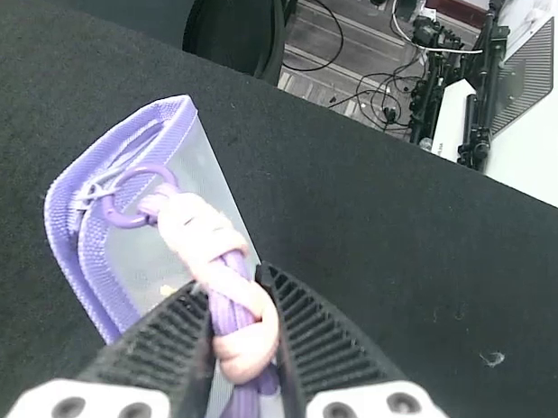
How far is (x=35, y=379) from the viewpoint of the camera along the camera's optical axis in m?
0.293

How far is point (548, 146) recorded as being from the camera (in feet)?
3.177

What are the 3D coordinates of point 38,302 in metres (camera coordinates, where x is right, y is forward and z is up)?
(-0.183, 0.310, -0.071)

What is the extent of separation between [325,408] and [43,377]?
29.3cm

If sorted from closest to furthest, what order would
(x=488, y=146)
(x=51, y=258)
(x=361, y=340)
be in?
1. (x=361, y=340)
2. (x=51, y=258)
3. (x=488, y=146)

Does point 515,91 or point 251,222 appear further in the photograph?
point 515,91

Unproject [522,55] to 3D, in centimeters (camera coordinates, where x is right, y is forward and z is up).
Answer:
(75.8, 128.0, 47.9)

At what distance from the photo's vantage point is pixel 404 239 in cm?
38.2

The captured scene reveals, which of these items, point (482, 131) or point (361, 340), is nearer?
point (361, 340)

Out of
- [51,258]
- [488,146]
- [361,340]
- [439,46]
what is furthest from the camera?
[439,46]

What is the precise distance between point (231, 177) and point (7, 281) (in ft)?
0.641

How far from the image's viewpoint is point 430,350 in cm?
35.1

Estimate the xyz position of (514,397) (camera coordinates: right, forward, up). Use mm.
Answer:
(201, 354, -161)

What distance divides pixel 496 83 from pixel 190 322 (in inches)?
59.09

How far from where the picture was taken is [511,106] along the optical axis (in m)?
1.202

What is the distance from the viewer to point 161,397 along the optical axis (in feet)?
0.250

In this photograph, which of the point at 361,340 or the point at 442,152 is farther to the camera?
the point at 442,152

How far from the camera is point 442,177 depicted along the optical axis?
41.6cm

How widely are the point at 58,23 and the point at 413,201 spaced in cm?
39.4

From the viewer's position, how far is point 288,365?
96 mm

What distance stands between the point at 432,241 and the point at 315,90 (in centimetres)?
119.8

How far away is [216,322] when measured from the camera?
0.106 meters

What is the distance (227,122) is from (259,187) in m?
0.076
